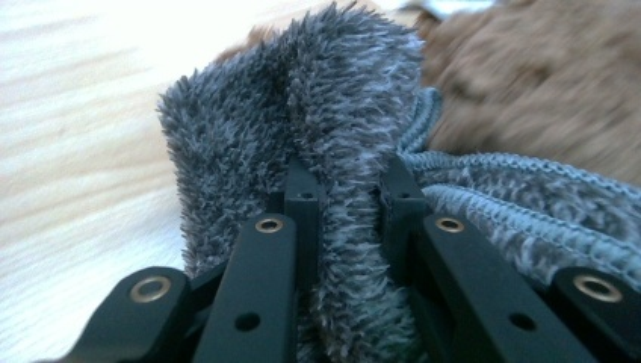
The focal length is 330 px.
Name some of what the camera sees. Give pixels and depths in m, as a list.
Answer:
- grey fleece garment (303,129): 0.101 m

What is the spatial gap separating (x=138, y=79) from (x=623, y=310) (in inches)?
8.45

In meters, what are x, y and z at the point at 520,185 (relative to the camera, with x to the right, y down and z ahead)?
(0.056, 0.001, 0.092)

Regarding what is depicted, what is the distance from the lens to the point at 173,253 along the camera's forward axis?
147mm

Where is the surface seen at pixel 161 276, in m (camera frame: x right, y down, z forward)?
(-0.031, 0.018, 0.063)

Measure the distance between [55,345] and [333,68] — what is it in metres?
0.146

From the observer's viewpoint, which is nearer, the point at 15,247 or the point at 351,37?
the point at 351,37

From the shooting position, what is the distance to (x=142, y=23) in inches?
7.91

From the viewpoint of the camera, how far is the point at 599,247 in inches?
2.88

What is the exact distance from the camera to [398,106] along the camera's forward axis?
0.100m

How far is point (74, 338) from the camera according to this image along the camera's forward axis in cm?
12.7

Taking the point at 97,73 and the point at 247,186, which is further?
the point at 97,73

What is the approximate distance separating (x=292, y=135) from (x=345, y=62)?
0.028m

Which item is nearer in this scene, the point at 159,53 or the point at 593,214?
the point at 593,214

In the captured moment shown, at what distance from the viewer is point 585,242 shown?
0.246ft

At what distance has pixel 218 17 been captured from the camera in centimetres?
21.4

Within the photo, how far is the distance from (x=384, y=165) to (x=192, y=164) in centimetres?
6.6

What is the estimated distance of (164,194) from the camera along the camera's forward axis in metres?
0.158
